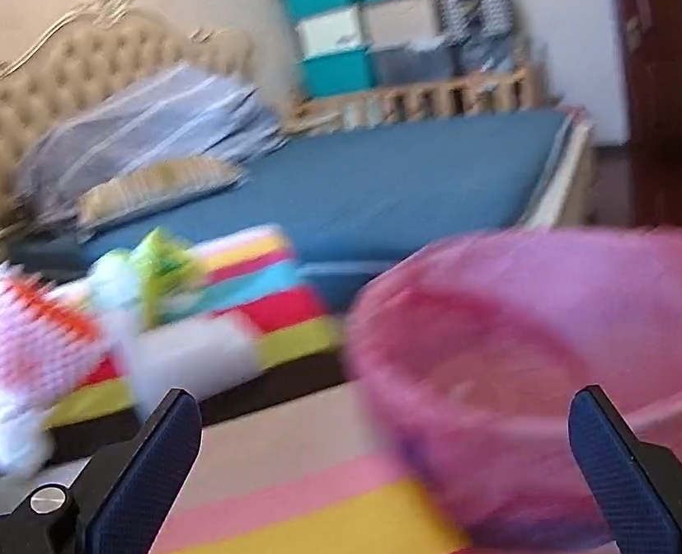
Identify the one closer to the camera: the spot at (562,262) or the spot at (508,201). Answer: The spot at (562,262)
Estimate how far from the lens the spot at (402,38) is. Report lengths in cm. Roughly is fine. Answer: 310 cm
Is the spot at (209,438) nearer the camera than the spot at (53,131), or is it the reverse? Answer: The spot at (209,438)
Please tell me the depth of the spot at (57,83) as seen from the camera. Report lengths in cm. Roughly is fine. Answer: 197 cm
